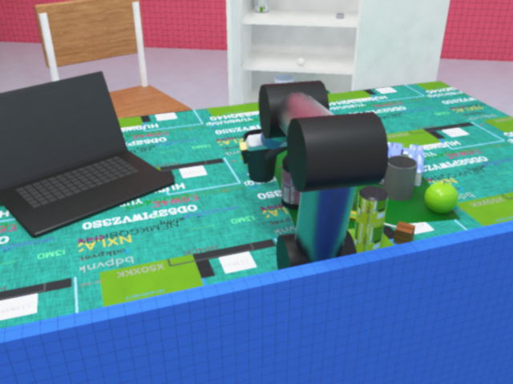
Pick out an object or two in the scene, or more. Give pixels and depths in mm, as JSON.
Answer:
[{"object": "mug", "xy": [400, 178], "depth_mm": 1171}, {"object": "cube", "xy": [404, 233], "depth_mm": 1035}]

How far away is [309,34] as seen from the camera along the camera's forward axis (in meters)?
2.330

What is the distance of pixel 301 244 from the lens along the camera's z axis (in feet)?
2.376

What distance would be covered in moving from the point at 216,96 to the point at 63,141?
234.4 cm

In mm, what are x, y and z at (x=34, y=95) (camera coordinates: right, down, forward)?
(-533, -233, 1266)

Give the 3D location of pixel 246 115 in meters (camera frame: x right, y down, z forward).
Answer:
(-0.031, -0.240, 1.652)

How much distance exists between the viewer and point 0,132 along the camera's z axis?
1.220 meters

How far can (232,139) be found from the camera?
1494 mm

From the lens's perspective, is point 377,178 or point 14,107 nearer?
point 377,178

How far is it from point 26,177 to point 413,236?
89.5 cm

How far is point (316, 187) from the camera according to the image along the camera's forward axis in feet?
2.037

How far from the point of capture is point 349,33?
230.3 cm

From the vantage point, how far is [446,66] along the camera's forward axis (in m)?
4.193

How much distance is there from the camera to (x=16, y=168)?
1241 millimetres

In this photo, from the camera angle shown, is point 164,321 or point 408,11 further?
point 408,11

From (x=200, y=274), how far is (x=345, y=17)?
5.054ft

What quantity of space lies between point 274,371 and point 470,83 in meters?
3.655

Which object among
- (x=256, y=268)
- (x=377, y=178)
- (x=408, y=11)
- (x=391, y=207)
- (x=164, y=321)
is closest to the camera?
(x=164, y=321)
